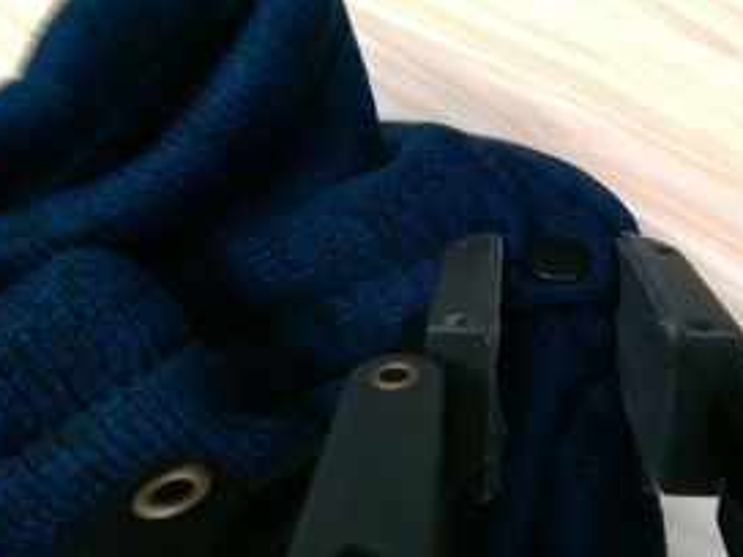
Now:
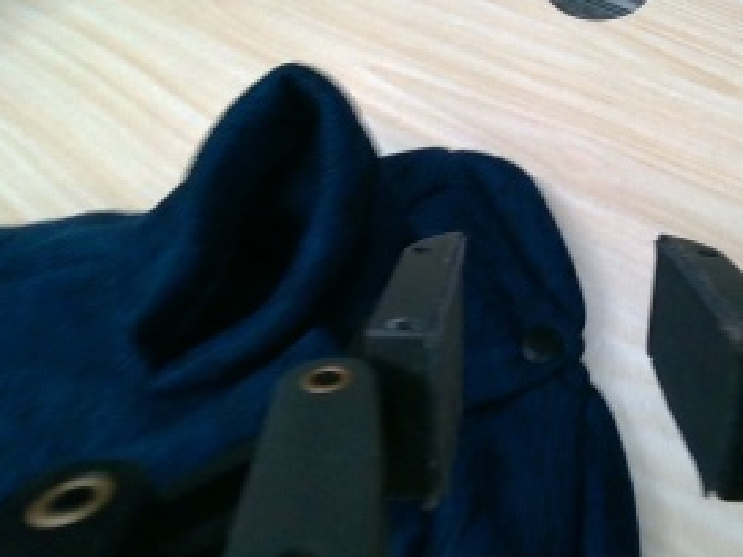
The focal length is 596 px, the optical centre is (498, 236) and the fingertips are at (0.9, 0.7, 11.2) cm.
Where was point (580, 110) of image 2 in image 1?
[562, 64]
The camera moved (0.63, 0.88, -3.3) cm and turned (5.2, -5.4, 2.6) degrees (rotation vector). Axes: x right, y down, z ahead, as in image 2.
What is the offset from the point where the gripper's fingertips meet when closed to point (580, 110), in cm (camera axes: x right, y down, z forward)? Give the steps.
In image 1: (562, 64)
Lens distortion: small
Corrected for the turn = (562, 64) rotated by (-5.2, 5.4, -2.6) degrees = (611, 115)
Disparity in x = 611 - 580 = 31 px
Pixels from centre = 611 - 498 = 113 px
Depth = (focal length * move right - pixels from centre * move ahead) / disparity = (596 * 0.63 - 113 * (-3.3)) / 31 = (375.48 - (-372.9)) / 31 = 748.38 / 31 = 24.1 cm
Right of the camera = (x - centre x) * depth / focal length = (580 - 498) * 24.1 / 596 = 3.3 cm
Down from the camera = (y - centre y) * depth / focal length = (110 - 236) * 24.1 / 596 = -5.1 cm
Offset = (right, down, depth) - fingertips = (3.3, -5.1, 24.1) - (0.9, 0.7, 11.2) = (2.4, -5.8, 12.9) cm
Would closing now pinch that exact spot? no
